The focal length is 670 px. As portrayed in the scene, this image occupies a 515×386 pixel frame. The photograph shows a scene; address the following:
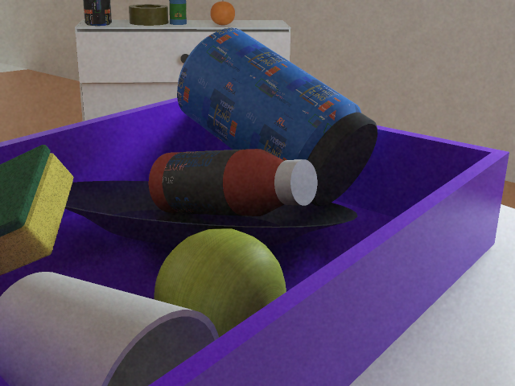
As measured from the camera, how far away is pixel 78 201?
47.6 centimetres

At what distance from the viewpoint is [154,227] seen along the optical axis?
0.382 m

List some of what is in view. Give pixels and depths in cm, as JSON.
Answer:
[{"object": "bottle", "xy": [229, 182], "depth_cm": 44.7}]

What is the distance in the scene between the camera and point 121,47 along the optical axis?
73.50 inches

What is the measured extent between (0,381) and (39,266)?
12.8cm

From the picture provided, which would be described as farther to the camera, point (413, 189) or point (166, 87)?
point (166, 87)

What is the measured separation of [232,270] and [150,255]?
0.546 ft

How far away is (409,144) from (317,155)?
10.2cm

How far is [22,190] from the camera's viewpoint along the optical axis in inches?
14.17

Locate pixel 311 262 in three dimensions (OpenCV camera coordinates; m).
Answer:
(0.039, 0.050, 0.480)

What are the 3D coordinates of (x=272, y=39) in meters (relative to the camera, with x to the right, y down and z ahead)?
(0.042, -0.437, 1.903)

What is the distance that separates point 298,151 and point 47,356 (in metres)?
0.247

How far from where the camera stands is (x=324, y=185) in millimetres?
486

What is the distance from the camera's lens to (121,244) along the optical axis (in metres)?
0.502

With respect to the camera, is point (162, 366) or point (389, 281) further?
point (389, 281)

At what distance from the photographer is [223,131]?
51.4 cm

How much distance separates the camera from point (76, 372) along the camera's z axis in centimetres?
26.1

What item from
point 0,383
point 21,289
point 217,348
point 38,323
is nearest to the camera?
point 217,348
